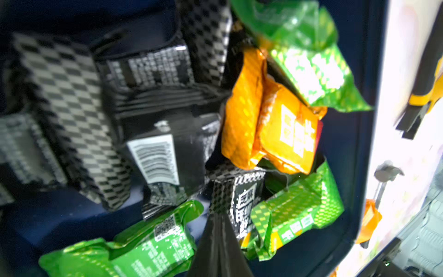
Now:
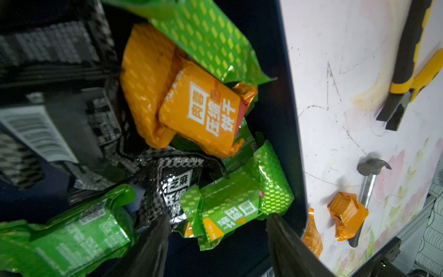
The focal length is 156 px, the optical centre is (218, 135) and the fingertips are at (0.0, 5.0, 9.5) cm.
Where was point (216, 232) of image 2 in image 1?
[277, 244]
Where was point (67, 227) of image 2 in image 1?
[143, 245]
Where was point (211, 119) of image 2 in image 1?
[297, 141]
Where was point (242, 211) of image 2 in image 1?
[302, 224]
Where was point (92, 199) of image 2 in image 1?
[161, 214]
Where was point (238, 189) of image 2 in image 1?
[301, 203]
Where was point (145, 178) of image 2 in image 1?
[205, 190]
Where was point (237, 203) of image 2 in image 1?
[301, 218]
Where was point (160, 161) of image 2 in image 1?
[235, 179]
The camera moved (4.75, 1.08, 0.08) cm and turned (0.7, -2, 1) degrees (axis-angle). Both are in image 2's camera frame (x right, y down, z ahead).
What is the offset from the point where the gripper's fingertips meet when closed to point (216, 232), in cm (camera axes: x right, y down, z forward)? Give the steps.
Same point in image 1: (277, 244)
Lens distortion: small
Without the rotation = (277, 244) rotated by (-0.7, 2, -1) degrees = (286, 247)
Shift in x = 286 - 216 = 70 px
Pixels from centre = 286 - 218 = 68 px
Depth = (focal length * move right - pixels from centre * move ahead) / shift = (156 * 4.75 - 68 * 0.08) / 70 = (741 - 5.44) / 70 = 735.56 / 70 = 10.5 cm
Right of the camera ~ -0.1 cm
Down from the camera ~ 6.2 cm
Offset = (right, down, depth) - fingertips = (-0.1, 6.2, 10.5) - (0.0, 5.0, 9.5) = (-0.1, 1.2, 1.0) cm
Is that point where the fingertips would close? maybe
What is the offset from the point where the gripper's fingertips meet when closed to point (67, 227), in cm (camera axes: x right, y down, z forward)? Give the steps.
Same point in image 1: (143, 245)
Lens distortion: small
Without the rotation = (143, 245) rotated by (-0.7, 2, -1) degrees = (151, 247)
Shift in x = 151 - 67 = 84 px
Pixels from centre = 151 - 218 = -67 px
Depth = (focal length * move right - pixels from centre * move ahead) / shift = (156 * 4.75 - (-67) * 0.08) / 84 = (741 - (-5.36)) / 84 = 746.36 / 84 = 8.9 cm
Right of the camera ~ -8.7 cm
Down from the camera ~ 5.0 cm
Offset = (right, down, depth) - fingertips = (-8.7, 5.0, 8.9) - (0.0, 5.0, 9.5) = (-8.7, 0.0, -0.6) cm
Is that point where the fingertips would close? no
